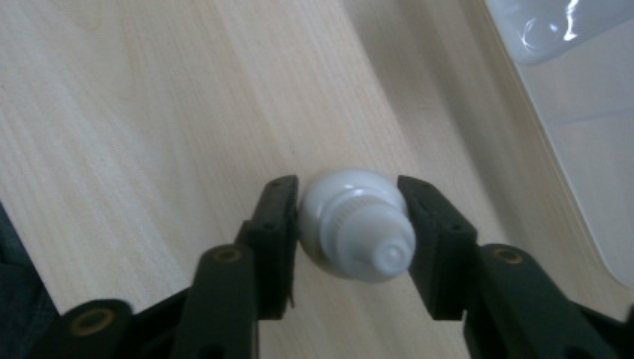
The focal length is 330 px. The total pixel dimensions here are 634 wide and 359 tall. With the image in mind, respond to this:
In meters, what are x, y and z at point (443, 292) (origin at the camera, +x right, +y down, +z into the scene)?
(0.030, 0.026, 0.076)

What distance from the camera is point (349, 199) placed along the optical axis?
0.08 metres

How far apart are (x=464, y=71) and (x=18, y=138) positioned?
0.19 m

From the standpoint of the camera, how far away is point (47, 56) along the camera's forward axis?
0.426 ft

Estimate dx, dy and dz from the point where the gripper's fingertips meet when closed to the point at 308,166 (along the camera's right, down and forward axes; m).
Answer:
(-0.012, -0.012, 0.024)

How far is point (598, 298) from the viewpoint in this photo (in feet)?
0.48

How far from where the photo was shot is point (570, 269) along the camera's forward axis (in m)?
0.14

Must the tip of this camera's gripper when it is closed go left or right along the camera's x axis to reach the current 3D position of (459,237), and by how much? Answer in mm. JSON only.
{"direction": "right", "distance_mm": 23}

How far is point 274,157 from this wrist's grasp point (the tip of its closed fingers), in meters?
0.04

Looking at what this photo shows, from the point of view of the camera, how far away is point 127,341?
0.175 feet

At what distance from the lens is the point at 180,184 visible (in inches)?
5.27

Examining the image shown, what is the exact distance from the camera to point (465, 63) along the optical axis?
139 mm

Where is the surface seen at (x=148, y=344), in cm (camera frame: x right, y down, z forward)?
(-3.1, 3.0, 5.9)

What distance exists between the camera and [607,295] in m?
0.15

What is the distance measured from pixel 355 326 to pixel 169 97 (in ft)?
0.41

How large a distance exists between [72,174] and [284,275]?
0.11 metres

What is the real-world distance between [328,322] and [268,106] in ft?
0.31

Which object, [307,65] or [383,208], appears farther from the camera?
[307,65]

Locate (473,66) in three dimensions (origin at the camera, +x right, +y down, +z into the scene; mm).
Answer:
(67, -48, 139)

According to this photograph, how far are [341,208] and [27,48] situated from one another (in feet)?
0.47

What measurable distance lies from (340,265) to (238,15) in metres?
0.11

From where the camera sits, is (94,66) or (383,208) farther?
(94,66)

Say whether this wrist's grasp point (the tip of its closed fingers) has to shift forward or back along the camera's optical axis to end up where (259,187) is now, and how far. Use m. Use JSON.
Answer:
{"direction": "forward", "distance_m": 0.023}

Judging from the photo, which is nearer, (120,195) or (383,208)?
(383,208)

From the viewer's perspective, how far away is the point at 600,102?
0.467 feet
